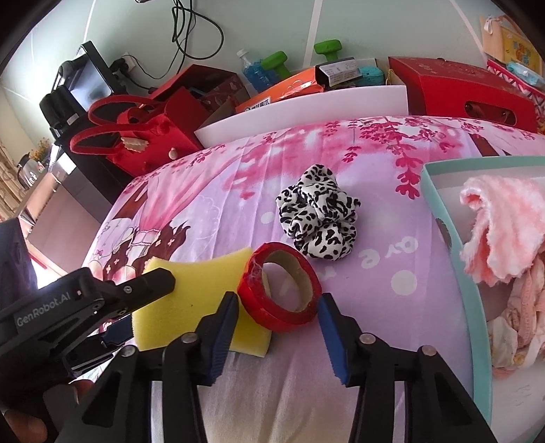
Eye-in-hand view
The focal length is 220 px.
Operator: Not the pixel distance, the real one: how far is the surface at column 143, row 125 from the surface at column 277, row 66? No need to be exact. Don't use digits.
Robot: Thirty-six centimetres
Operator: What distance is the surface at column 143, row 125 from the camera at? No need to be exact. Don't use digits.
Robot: Thirty-five centimetres
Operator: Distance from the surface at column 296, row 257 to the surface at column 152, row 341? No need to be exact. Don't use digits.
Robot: Eleven centimetres
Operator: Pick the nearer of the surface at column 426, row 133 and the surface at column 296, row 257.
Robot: The surface at column 296, row 257
